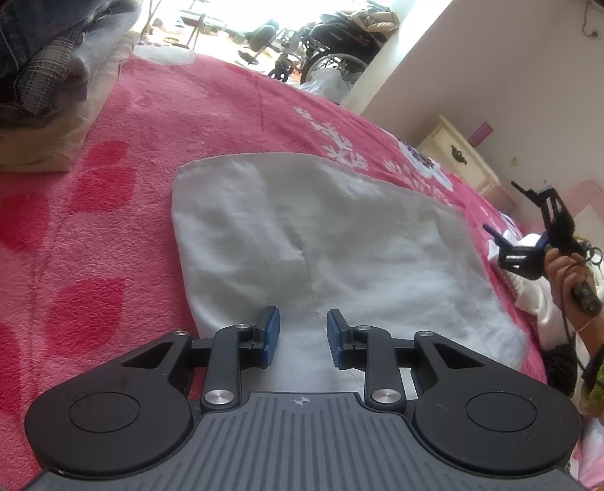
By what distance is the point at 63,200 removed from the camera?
5.06 inches

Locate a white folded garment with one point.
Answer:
(322, 241)

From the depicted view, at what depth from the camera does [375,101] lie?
53.18 inches

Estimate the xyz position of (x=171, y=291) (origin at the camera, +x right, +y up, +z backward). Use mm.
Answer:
(-74, -23, -144)

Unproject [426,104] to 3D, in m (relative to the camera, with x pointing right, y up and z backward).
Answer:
(0.672, 0.805, -1.318)

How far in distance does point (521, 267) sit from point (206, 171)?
437mm

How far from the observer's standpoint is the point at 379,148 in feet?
1.458

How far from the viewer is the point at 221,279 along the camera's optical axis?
0.151m

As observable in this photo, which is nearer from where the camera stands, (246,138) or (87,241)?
(87,241)

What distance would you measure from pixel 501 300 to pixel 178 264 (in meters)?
0.517

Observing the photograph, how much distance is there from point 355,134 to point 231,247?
13.51 inches

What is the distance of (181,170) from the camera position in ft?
0.591

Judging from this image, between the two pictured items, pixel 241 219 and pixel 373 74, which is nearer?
pixel 241 219

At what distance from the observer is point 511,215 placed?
1.219 meters

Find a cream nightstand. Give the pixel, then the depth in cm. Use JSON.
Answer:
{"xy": [464, 155], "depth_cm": 118.5}

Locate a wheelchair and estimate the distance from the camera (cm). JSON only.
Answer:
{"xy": [324, 48], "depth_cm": 145.8}

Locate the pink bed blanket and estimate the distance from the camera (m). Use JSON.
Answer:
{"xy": [151, 124], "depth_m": 0.205}

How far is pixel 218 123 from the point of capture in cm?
25.4

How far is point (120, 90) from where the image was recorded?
0.203 m

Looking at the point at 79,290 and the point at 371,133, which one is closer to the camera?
the point at 79,290

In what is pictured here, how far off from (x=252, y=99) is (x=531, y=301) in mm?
616
